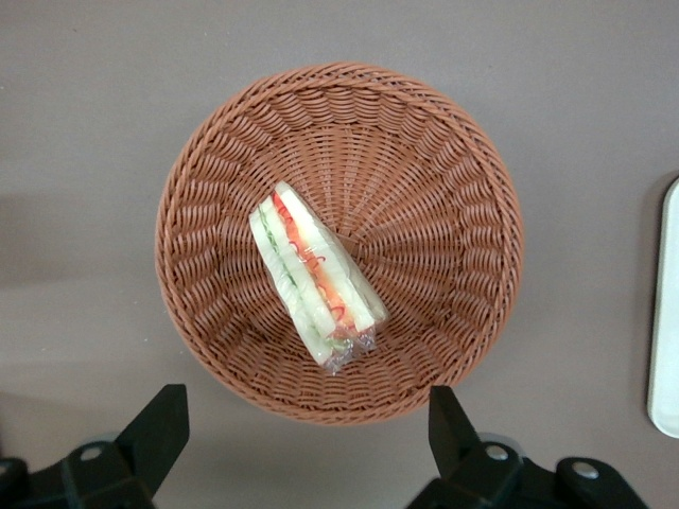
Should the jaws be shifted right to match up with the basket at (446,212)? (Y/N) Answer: Y
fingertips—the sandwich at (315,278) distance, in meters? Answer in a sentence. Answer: The separation between the fingertips and the sandwich at (315,278) measures 0.126 meters.
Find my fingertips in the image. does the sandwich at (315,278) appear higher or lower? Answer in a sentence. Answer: The sandwich at (315,278) is higher in the image.
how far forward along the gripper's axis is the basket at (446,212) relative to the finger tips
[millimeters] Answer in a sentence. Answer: The remaining forward travel before the fingers are even with the basket at (446,212) is 209 millimeters.
